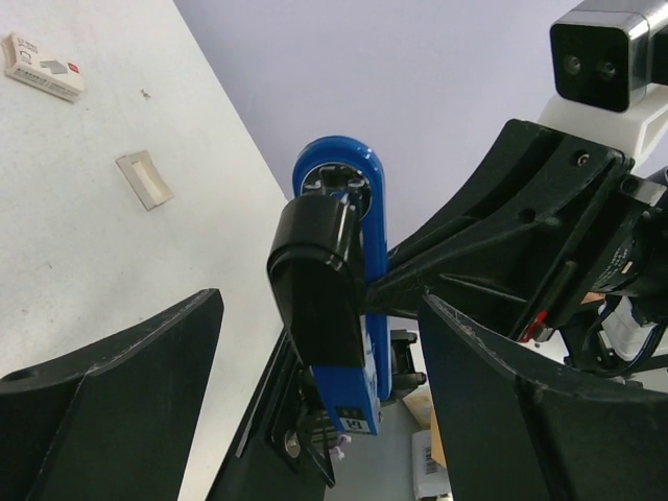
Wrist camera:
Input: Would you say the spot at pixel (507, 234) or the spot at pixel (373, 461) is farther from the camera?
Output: the spot at pixel (373, 461)
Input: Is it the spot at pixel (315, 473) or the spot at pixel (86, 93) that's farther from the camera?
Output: the spot at pixel (315, 473)
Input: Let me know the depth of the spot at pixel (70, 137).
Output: approx. 33.8 cm
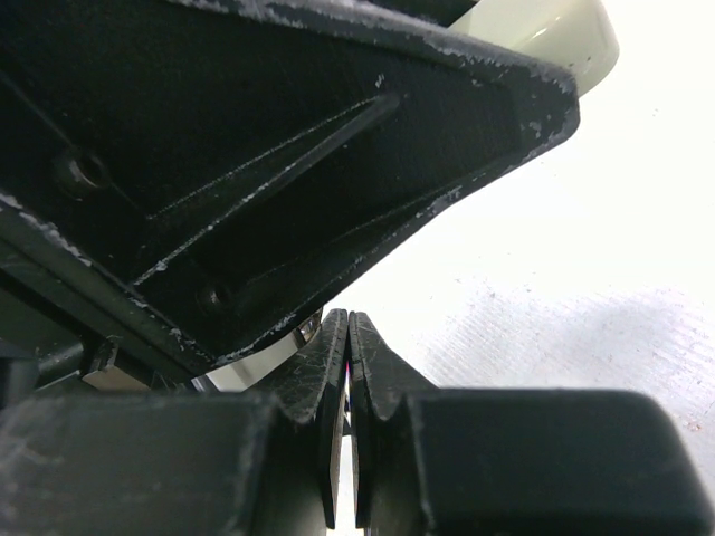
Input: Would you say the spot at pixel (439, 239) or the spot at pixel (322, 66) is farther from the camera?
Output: the spot at pixel (439, 239)
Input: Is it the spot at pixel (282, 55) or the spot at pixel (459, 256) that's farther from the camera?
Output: the spot at pixel (459, 256)
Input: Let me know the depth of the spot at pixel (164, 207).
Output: approx. 7.2 cm
